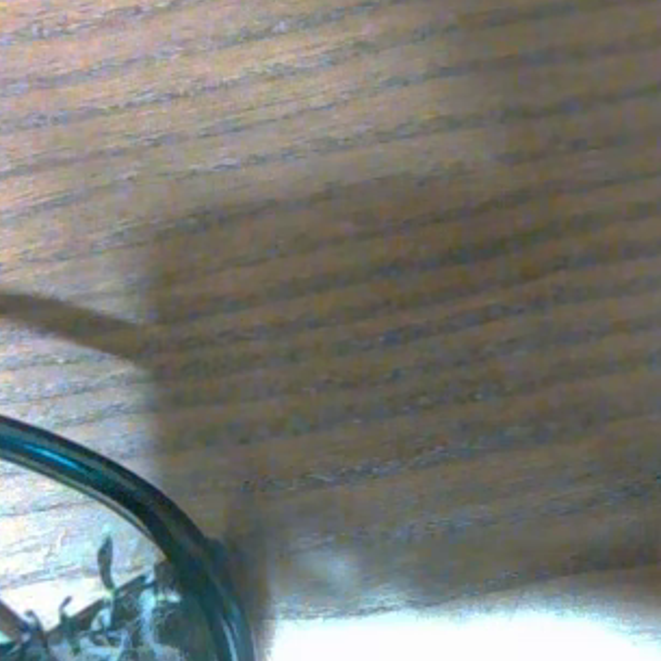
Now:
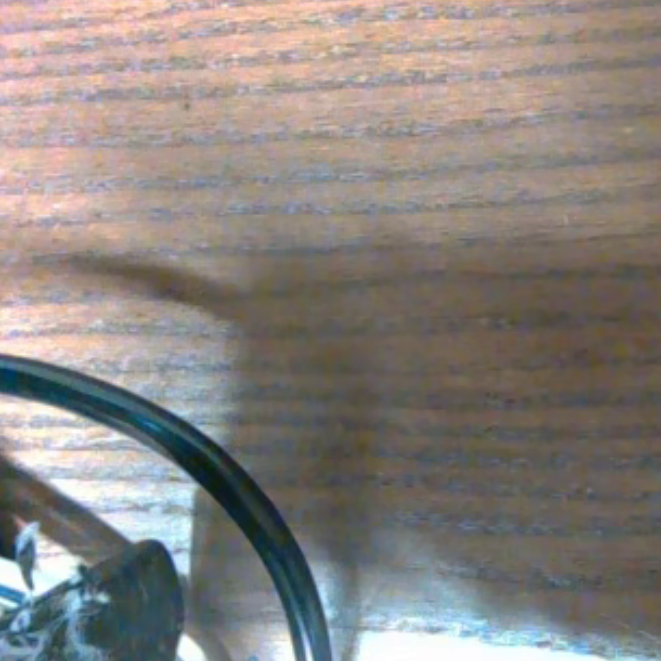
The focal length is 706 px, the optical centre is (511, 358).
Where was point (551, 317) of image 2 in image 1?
[259, 208]
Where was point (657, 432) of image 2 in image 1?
[394, 308]
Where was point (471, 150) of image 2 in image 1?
[134, 41]
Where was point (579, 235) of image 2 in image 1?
[270, 115]
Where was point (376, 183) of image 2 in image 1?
[37, 92]
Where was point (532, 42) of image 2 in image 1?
out of view
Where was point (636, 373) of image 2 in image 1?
[359, 252]
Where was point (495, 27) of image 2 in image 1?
out of view
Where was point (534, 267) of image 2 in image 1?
[230, 158]
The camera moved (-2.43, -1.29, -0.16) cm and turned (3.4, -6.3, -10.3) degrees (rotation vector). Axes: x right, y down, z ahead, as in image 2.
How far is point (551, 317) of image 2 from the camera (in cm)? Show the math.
In image 1: (259, 208)
Lens distortion: small
Without the rotation = (259, 208) rotated by (-3.4, 6.3, 10.3) degrees = (371, 221)
Parallax in x = 371 - 551 = -180 px
Pixels from centre = 371 - 511 = -140 px
Depth = (focal length * move right - pixels from centre * move ahead) / parallax = (706 * (-2.43) - (-140) * (-0.16)) / (-180) = (-1715.58 - 22.4) / (-180) = -1737.98 / (-180) = 9.7 cm
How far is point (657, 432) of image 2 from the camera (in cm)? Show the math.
In image 1: (394, 308)
Lens distortion: small
Without the rotation = (394, 308) rotated by (-3.4, 6.3, 10.3) degrees = (479, 337)
Parallax in x = 479 - 657 = -178 px
Pixels from centre = 479 - 511 = -32 px
Depth = (focal length * move right - pixels from centre * move ahead) / parallax = (706 * (-2.43) - (-32) * (-0.16)) / (-178) = (-1715.58 - 5.12) / (-178) = -1720.7 / (-178) = 9.7 cm
